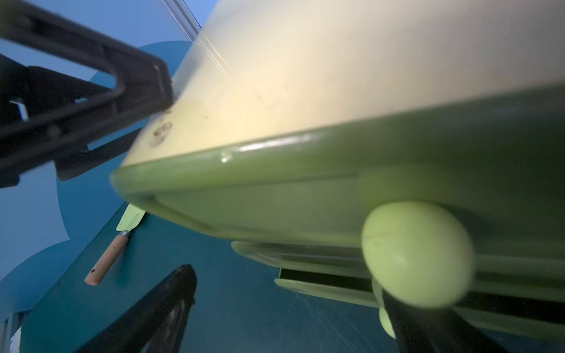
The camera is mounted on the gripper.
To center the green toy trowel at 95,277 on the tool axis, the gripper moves 32.4 centimeters left and 22.2 centimeters down.
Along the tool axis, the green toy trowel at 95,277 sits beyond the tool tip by 16.1 centimeters.
